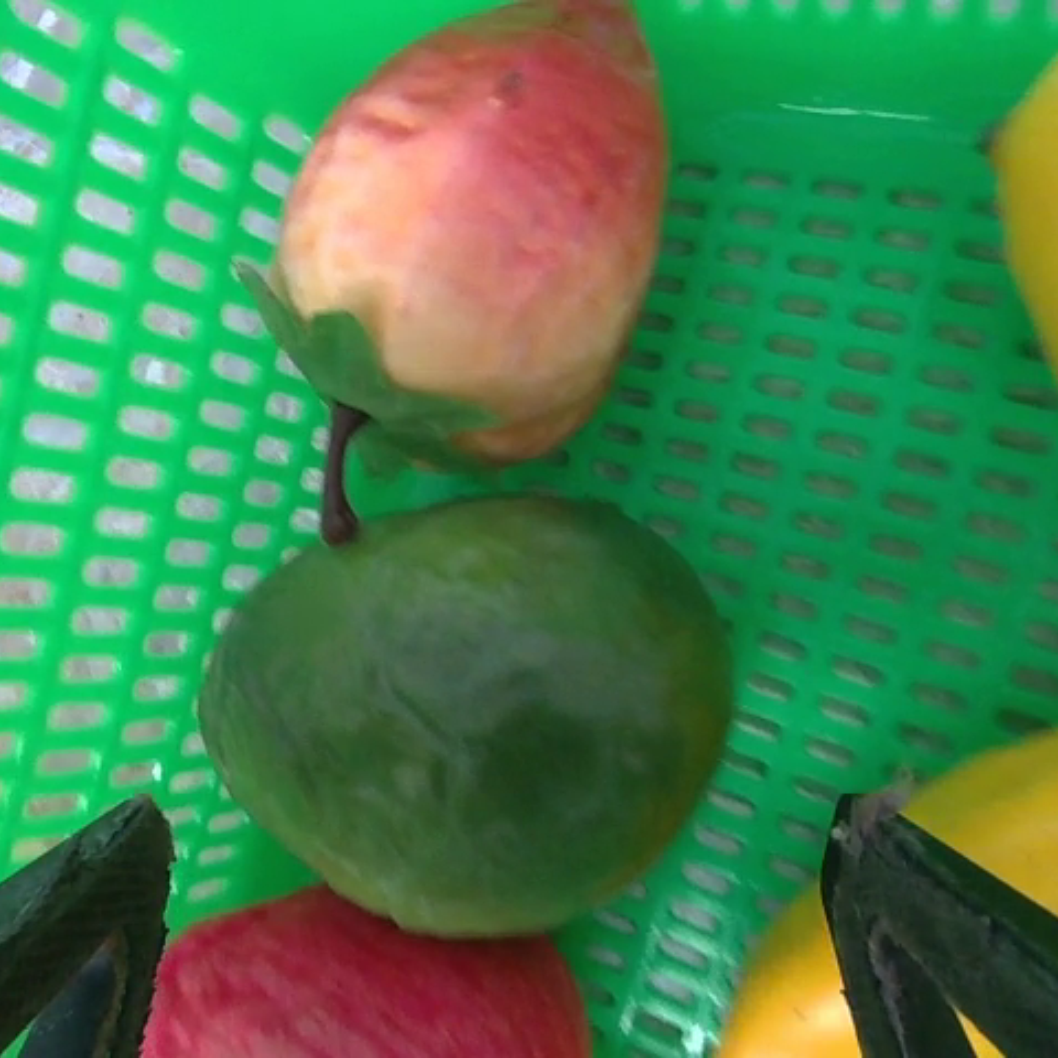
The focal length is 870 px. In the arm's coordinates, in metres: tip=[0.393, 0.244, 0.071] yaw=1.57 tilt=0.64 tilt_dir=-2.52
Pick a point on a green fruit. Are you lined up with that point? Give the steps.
Green fruit: at (470, 706)
Where the gripper would land if lowered vertically: (518, 829)
Offset right in the picture: about -0.005 m
Offset up in the picture: about 0.014 m
Picture right, in the arm's axes = (cos(yaw), sin(yaw)) = (cos(1.57), sin(1.57)) = (0.001, 1.000)
Picture up, in the arm's axes = (-sin(yaw), cos(yaw)) = (-1.000, 0.001)
Move = offset right * picture right + offset up * picture up = -0.005 * (0.001, 1.000) + 0.014 * (-1.000, 0.001) = (-0.014, -0.005) m
New position = tip + move = (0.393, 0.244) + (-0.014, -0.005) = (0.379, 0.239) m
Length of the move = sqrt((-0.014)^2 + (-0.005)^2) = 0.015 m
Lined up (within 0.02 m)? 0.015 < 0.02, so yes
